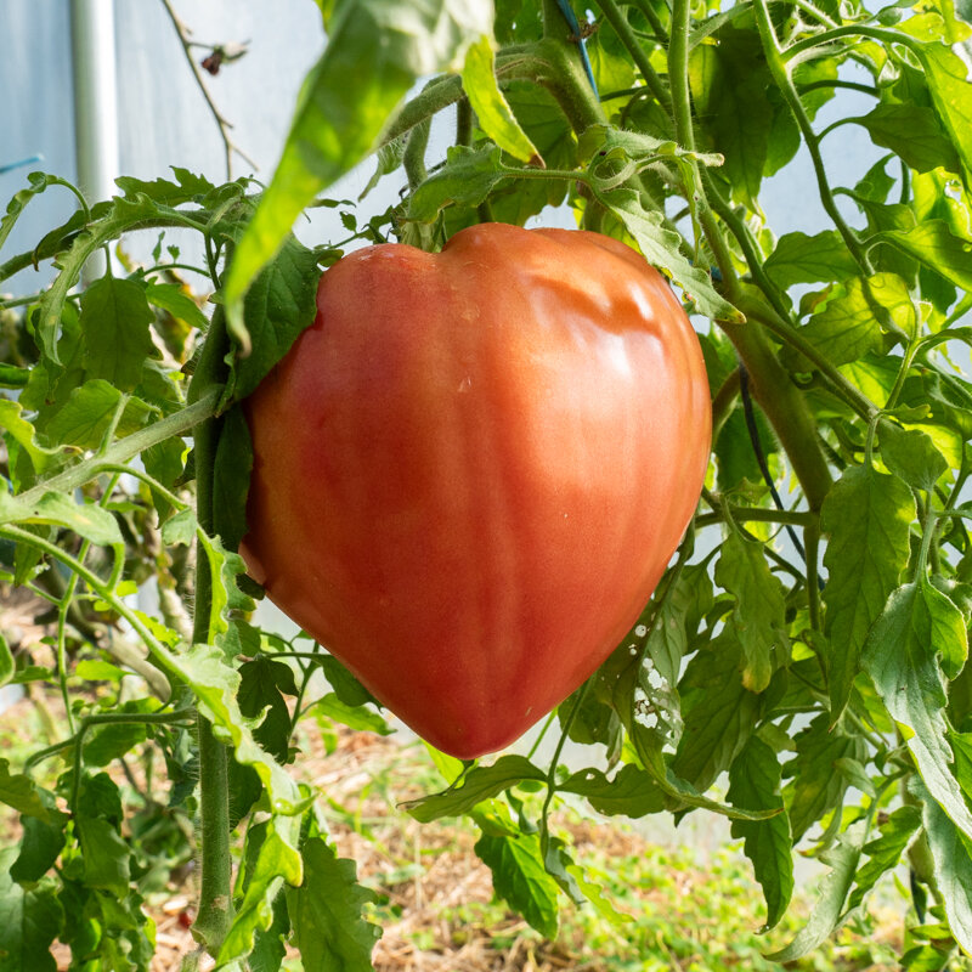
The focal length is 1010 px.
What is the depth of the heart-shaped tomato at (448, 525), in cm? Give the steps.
Endpoints: (478, 222), (478, 757)
True size ≈ 13.2 cm
Size in the image = 757 - 222 = 535 px
Depth = focal length × true size / size in the image = 1010 × 13.2 / 535 = 24.9 cm
